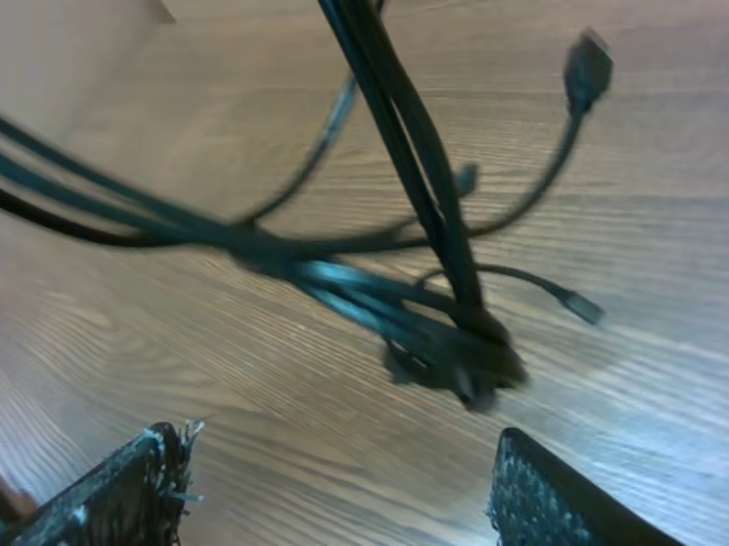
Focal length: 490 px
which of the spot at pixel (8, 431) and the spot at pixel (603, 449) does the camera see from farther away spot at pixel (8, 431)
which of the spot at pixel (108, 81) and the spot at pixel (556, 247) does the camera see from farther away spot at pixel (108, 81)
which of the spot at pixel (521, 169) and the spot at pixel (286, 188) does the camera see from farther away spot at pixel (286, 188)
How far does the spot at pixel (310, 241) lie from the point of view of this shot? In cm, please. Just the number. 49.8
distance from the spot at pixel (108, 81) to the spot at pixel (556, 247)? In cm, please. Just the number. 91.0
